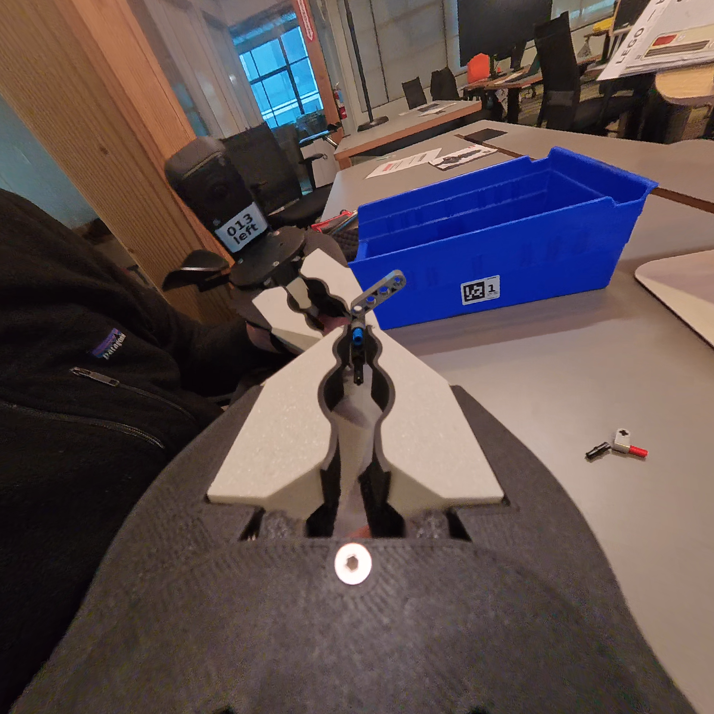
depth from camera for the surface at (697, 439)
Answer in cm. No need to be exact.
Answer:
20 centimeters
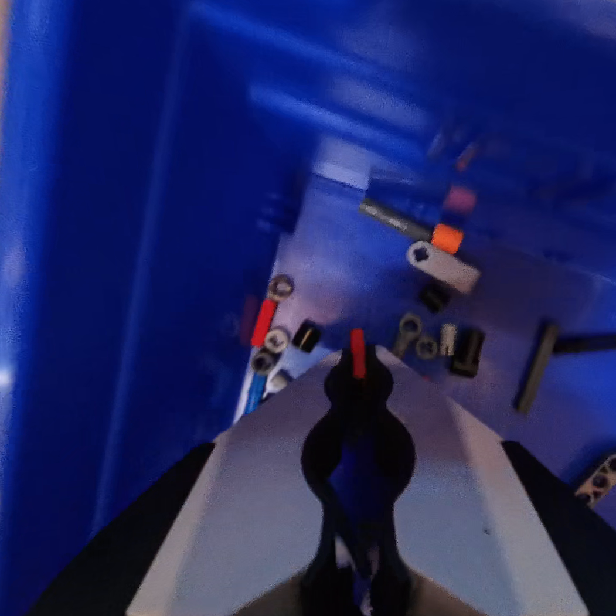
depth from camera for the surface at (36, 281)
Answer in cm. No need to be exact.
Answer:
7 centimeters
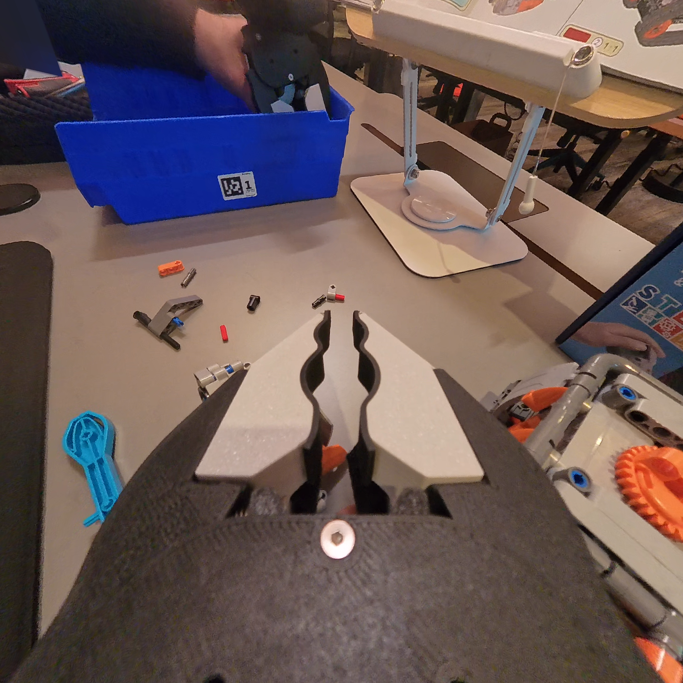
depth from camera for the surface at (110, 435)
Answer in cm. No need to be exact.
Answer:
19 centimeters
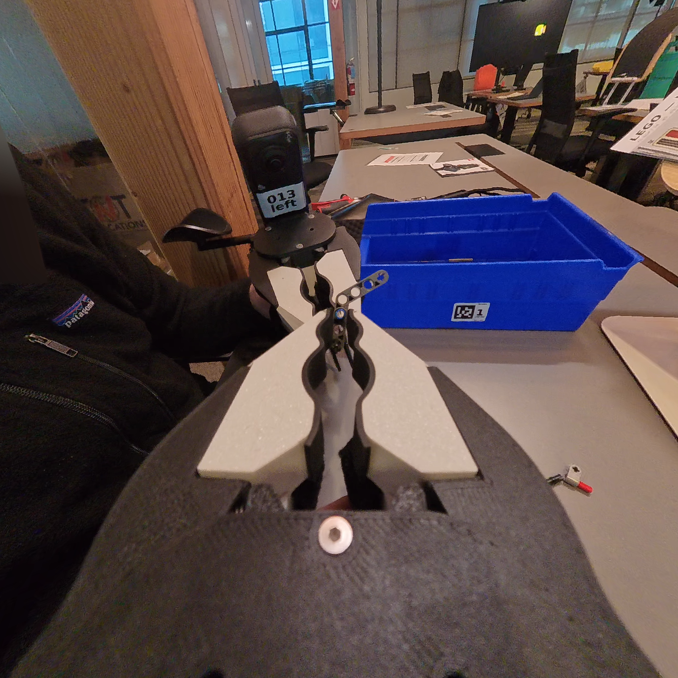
depth from camera for the surface at (494, 421)
Answer in cm. No need to be exact.
Answer:
8 centimeters
